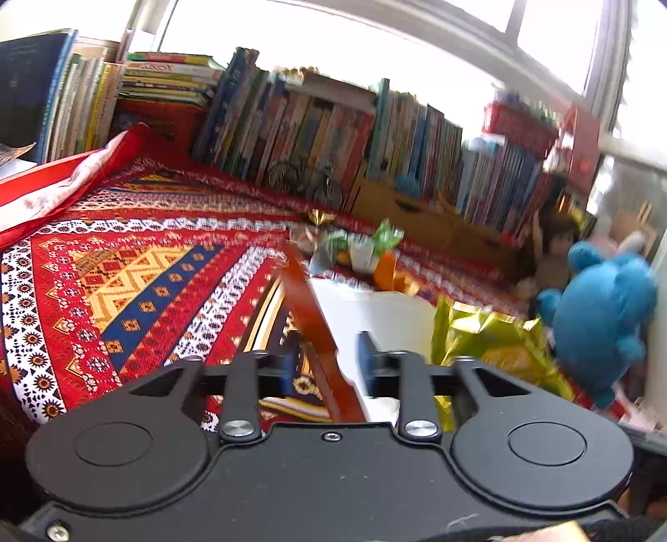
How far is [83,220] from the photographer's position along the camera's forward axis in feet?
0.94

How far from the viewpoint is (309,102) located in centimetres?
60.8

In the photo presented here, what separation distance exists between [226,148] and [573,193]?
862mm

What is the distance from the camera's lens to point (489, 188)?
66.5cm

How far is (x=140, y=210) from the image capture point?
0.36 meters

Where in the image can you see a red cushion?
[63, 184]

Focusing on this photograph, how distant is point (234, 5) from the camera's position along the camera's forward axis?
64.0 cm

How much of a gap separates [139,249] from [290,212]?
30.8cm

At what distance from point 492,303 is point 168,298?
1.686 ft

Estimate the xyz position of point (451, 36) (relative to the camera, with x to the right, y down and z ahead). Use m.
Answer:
(0.325, -0.617, 0.639)

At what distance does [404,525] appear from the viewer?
0.112 feet

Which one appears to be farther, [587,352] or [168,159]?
[168,159]

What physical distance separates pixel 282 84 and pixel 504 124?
0.54 meters

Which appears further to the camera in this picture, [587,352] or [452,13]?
[452,13]

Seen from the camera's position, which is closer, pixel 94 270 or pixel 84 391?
pixel 84 391

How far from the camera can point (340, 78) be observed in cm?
60.9

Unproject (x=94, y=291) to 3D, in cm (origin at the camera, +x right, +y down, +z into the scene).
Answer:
(-20.3, 2.4, 21.0)

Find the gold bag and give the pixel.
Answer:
(479, 342)

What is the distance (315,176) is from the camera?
0.65 m
